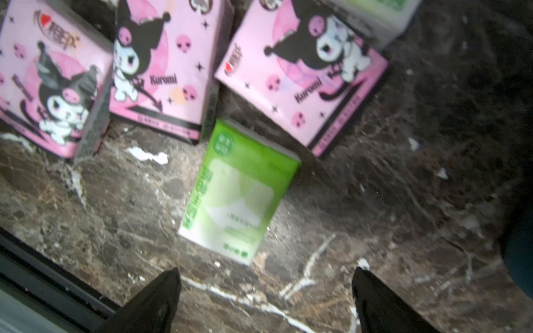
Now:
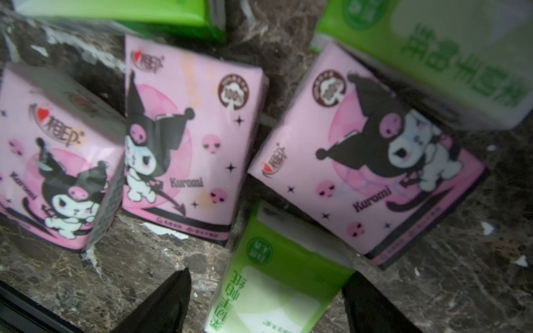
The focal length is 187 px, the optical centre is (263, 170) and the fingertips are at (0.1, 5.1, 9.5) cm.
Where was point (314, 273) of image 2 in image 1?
[267, 159]
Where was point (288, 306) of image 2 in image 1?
[248, 196]
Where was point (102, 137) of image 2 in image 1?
[95, 44]
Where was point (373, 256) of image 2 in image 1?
[314, 145]
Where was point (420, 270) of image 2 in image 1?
[365, 186]
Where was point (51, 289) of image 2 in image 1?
[35, 223]
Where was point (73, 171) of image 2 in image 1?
[67, 73]
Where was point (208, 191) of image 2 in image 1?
[181, 87]
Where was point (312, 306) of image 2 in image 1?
[268, 195]
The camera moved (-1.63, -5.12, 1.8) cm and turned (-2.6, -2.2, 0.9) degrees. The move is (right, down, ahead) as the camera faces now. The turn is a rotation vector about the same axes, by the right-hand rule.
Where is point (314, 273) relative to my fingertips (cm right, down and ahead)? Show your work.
In image 1: (267, 159)
Lens distortion: small
With the camera's turn undone = (267, 159) rotated by (2.6, 2.2, -0.9) degrees = (274, 150)
Disparity in y = 150 - 273 = -123 px
Pixels from centre = 150 - 170 = -20 px
Depth = (focal length * move down - pixels from centre * move ahead) / disparity = (187 * (-5.12) - (-20) * 1.8) / (-123) = (-957.44 - (-36)) / (-123) = -921.44 / (-123) = 7.5 cm
Right of the camera ≈ 2.0 cm
Down from the camera ≈ 3.9 cm
Offset = (right, down, depth) - fingertips = (2.0, 3.9, 7.5) - (0.1, 5.1, 9.5) = (1.9, -1.2, -2.0) cm
If I closed now, would that point be between the fingertips? no
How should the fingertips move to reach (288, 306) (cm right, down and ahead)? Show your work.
In image 1: (248, 196)
Lens distortion: small
With the camera's turn undone = (248, 196) rotated by (2.6, 2.2, -0.9) degrees = (256, 188)
Disparity in y = 188 - 306 = -118 px
Pixels from centre = 188 - 170 = 18 px
Depth = (focal length * move down - pixels from centre * move ahead) / disparity = (187 * (-5.12) - 18 * 1.8) / (-118) = (-957.44 - 32.4) / (-118) = -989.84 / (-118) = 8.4 cm
Right of the camera ≈ 1.1 cm
Down from the camera ≈ 5.7 cm
Offset = (right, down, depth) - fingertips = (1.1, 5.7, 8.4) - (0.1, 5.1, 9.5) = (1.0, 0.6, -1.1) cm
If I closed now, would that point be between the fingertips? yes
